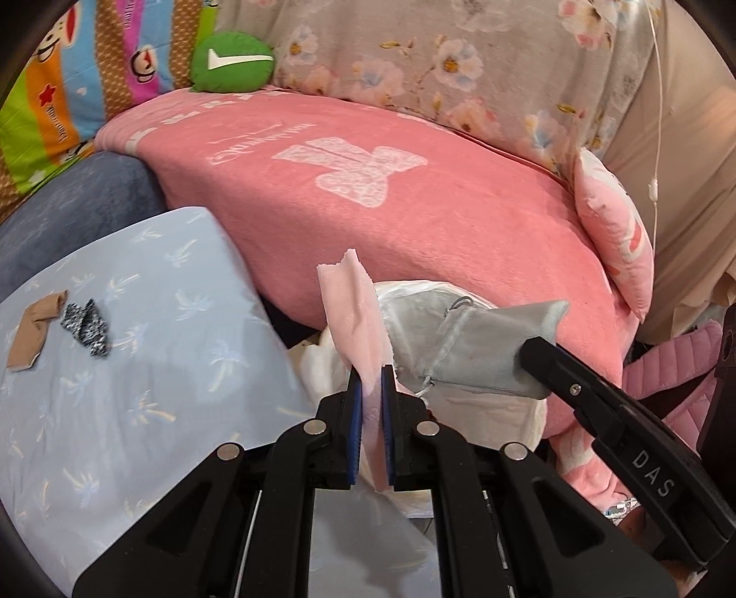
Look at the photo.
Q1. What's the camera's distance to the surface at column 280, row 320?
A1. Approx. 50.4 cm

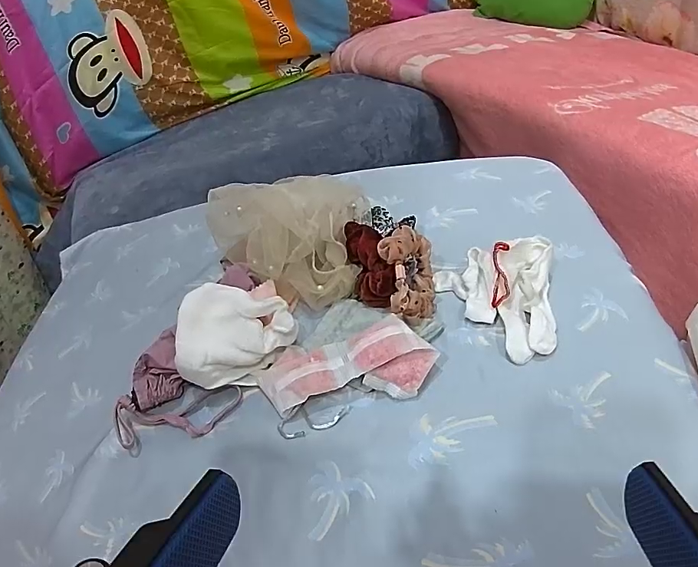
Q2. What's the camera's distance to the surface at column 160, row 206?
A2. Approx. 69.4 cm

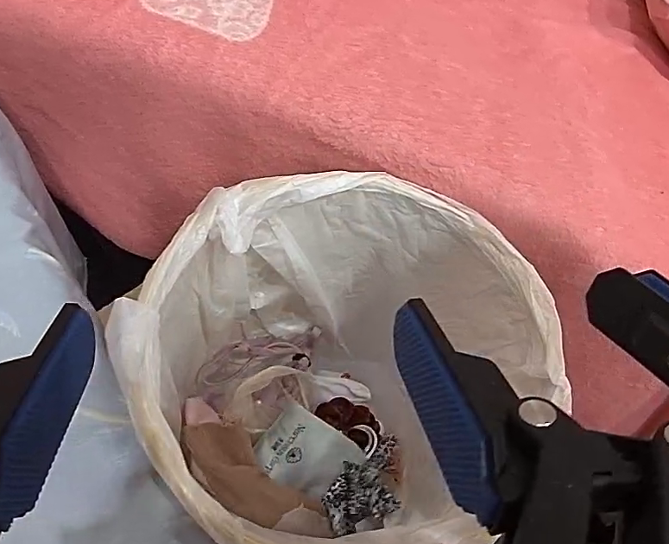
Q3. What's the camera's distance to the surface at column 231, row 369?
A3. Approx. 41.9 cm

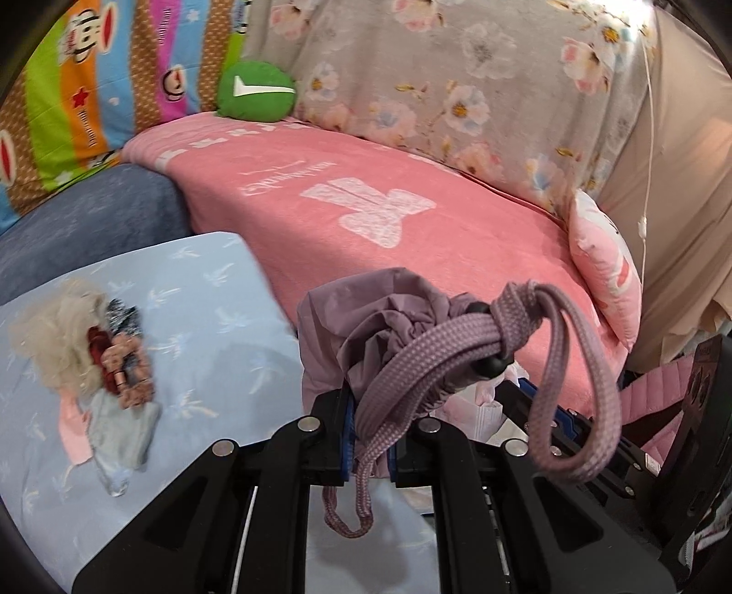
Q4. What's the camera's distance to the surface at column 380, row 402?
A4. Approx. 7.9 cm

